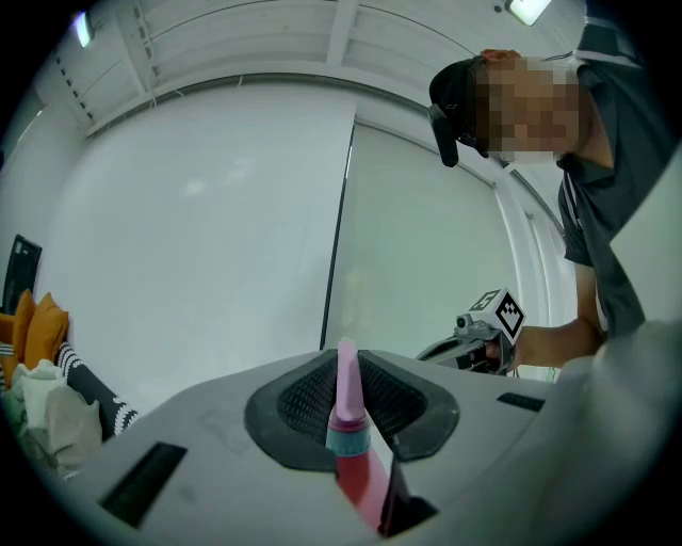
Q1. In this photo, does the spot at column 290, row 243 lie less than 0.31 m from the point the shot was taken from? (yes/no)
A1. no

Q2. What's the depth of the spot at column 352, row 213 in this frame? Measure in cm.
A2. 74.7 cm

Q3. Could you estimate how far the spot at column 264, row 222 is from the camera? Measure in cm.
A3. 46.6 cm

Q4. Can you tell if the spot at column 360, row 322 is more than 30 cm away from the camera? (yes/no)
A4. yes

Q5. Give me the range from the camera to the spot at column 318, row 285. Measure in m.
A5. 0.454 m

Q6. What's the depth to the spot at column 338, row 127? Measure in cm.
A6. 66.1 cm

